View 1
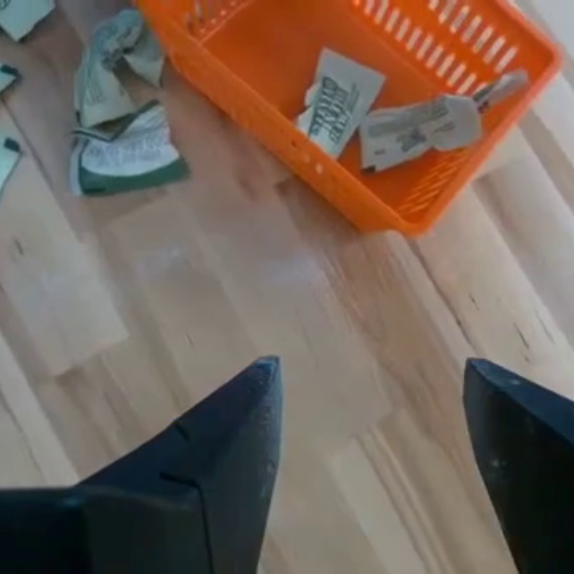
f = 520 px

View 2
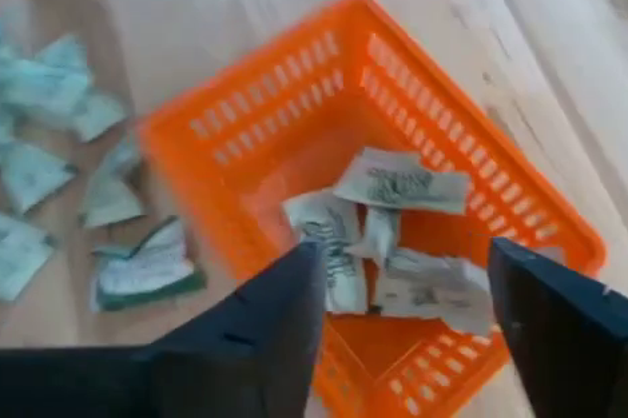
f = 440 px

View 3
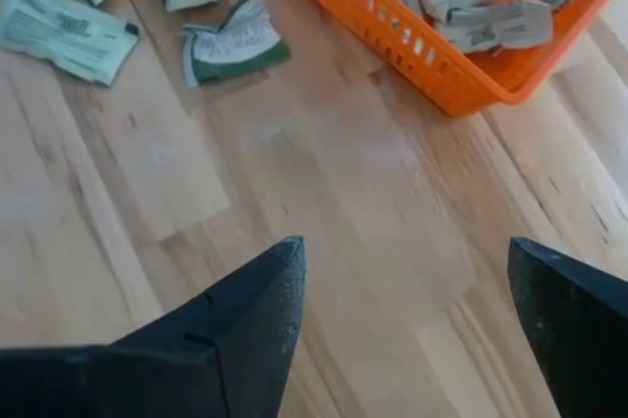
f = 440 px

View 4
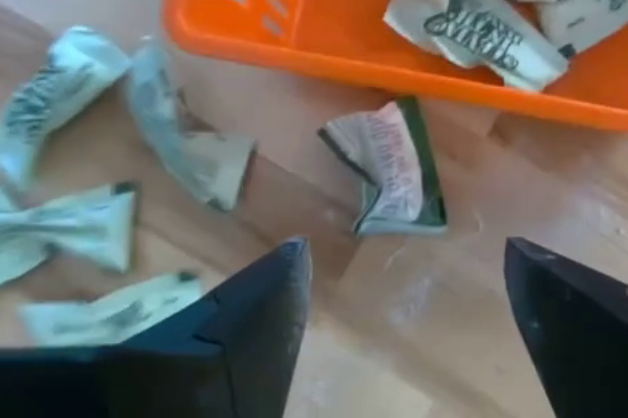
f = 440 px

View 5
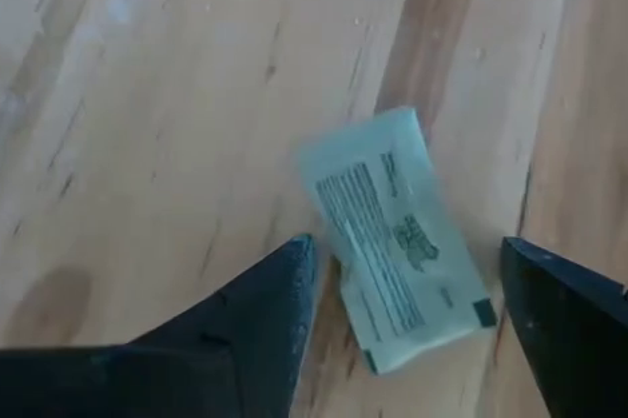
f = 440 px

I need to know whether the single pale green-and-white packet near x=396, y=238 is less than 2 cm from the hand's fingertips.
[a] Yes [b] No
a
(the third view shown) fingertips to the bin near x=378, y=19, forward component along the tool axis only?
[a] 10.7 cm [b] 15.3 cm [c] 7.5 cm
a
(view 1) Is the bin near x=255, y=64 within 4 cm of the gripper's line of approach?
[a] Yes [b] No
b
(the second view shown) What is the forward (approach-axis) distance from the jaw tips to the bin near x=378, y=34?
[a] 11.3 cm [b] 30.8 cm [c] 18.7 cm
a
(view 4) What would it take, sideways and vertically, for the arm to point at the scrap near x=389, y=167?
0.4 cm to the left, 0.7 cm up
